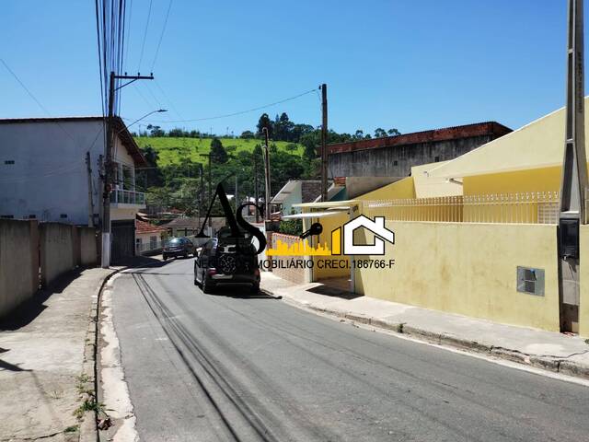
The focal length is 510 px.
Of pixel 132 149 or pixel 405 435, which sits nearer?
pixel 405 435

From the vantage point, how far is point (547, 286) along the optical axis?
909 cm

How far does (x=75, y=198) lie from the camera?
34.2 m

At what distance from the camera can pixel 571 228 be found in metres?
8.69

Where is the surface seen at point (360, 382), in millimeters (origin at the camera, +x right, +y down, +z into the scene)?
(856, 2101, 6598)

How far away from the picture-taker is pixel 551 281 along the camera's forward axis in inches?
354

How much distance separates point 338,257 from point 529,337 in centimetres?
949

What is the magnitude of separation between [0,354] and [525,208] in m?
9.46

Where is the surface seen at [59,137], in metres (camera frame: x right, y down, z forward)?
(-16.07, -5.69, 34.66)

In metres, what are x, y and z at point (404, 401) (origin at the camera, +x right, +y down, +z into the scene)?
(1.26, 2.08, 5.82)

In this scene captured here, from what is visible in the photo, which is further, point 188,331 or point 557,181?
point 557,181

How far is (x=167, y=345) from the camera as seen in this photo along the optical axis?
910 cm

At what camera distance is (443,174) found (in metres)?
15.5

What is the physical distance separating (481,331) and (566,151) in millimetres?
3623

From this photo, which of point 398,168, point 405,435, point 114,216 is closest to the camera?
point 405,435

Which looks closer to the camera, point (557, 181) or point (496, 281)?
point (496, 281)

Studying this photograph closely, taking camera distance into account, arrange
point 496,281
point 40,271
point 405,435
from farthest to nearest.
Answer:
point 40,271, point 496,281, point 405,435

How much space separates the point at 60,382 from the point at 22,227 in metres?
8.19

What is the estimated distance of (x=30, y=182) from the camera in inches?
1355

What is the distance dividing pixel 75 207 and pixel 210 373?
3047cm

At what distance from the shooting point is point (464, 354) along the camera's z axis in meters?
8.34

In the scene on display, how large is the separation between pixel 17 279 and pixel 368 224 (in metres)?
9.26

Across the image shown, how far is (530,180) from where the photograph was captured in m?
14.0
